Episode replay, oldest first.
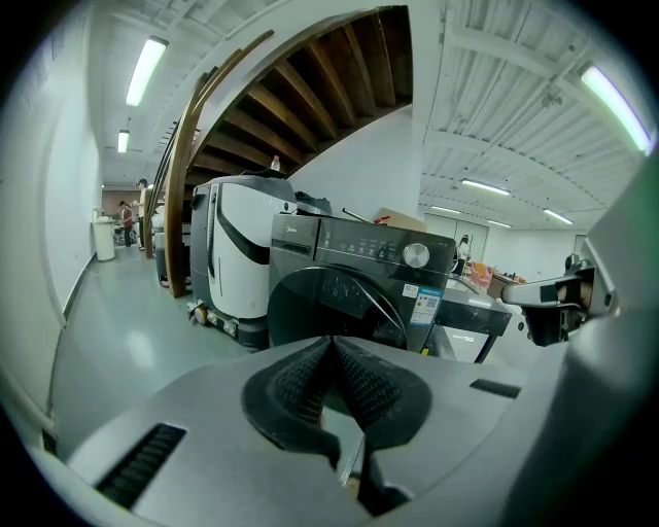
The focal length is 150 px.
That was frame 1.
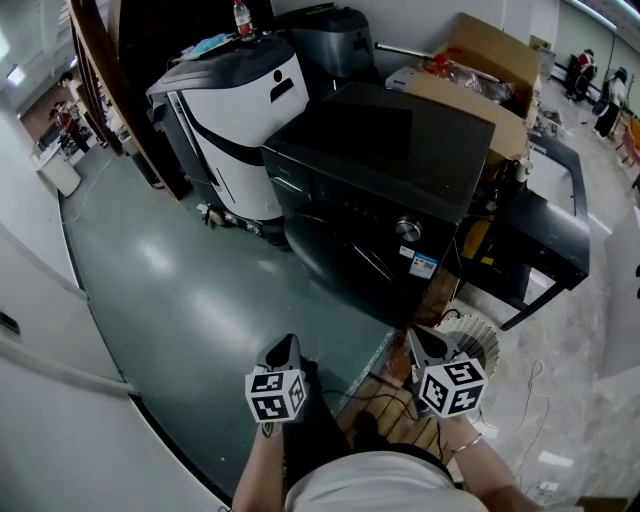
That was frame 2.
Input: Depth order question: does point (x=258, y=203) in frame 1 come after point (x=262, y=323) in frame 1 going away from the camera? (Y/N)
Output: N
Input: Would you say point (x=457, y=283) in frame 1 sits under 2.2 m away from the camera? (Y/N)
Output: Y
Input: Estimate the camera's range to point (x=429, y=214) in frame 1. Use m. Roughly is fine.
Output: About 5.9 m.
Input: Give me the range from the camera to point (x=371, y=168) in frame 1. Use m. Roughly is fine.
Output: I'd say 1.8 m.
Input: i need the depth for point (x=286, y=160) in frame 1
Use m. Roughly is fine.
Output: Maybe 1.9 m.
